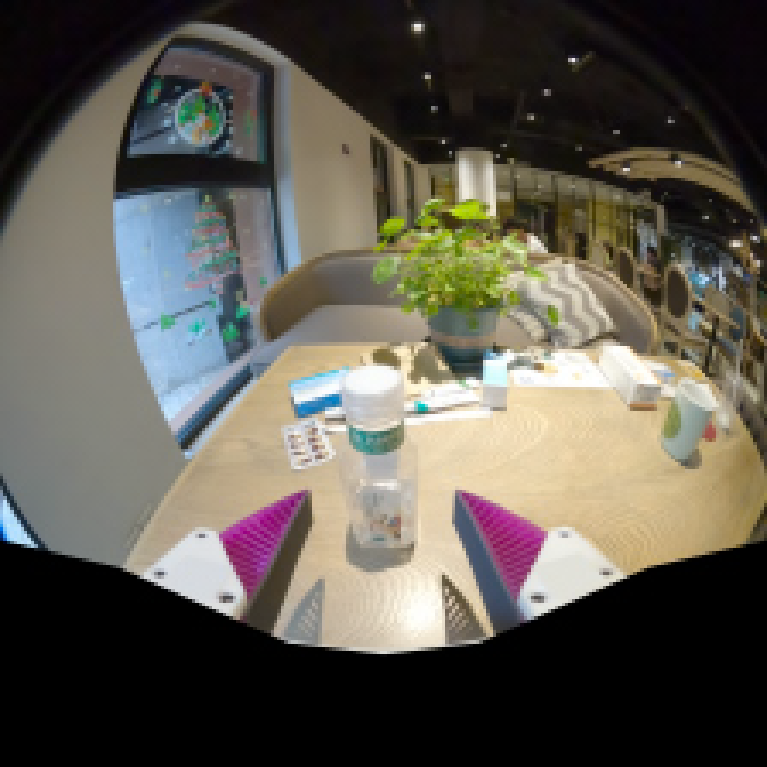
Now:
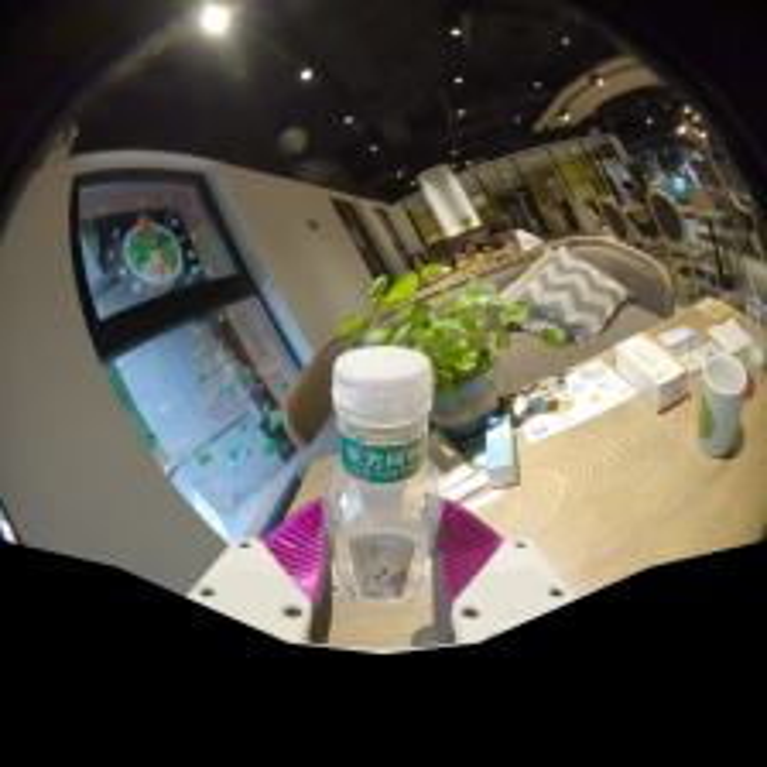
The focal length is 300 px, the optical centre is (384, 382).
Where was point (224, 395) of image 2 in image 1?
[206, 267]
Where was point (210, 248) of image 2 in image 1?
[249, 131]
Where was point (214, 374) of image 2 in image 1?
[205, 244]
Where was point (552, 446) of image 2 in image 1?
[537, 394]
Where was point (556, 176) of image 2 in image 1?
[587, 209]
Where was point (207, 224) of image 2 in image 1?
[256, 110]
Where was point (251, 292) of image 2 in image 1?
[267, 184]
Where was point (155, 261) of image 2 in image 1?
[198, 124]
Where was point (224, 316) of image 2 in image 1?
[234, 196]
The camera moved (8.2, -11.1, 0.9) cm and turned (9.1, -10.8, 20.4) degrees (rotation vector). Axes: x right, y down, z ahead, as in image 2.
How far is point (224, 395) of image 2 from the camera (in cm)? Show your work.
Match in image 1: (206, 267)
Lens distortion: too large to triangulate
Depth by eye ≈ 122.4 cm
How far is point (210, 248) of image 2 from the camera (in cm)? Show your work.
Match in image 1: (249, 131)
Lens distortion: too large to triangulate
Depth by eye ≈ 137.1 cm
